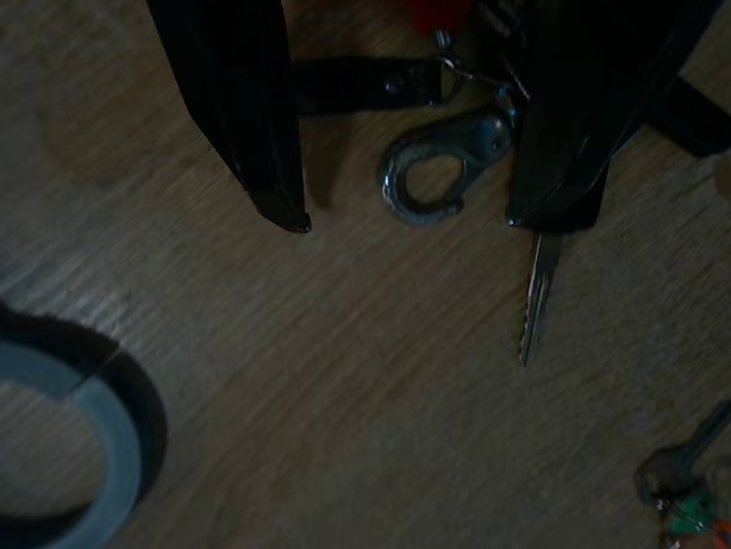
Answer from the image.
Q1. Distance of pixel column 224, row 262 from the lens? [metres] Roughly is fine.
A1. 0.12 metres

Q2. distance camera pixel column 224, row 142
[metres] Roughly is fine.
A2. 0.08 metres

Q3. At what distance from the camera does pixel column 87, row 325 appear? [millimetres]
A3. 121 millimetres

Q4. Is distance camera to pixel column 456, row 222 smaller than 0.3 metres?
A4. yes

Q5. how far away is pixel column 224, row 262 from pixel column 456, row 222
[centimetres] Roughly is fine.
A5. 6 centimetres

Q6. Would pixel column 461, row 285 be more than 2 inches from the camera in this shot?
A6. yes

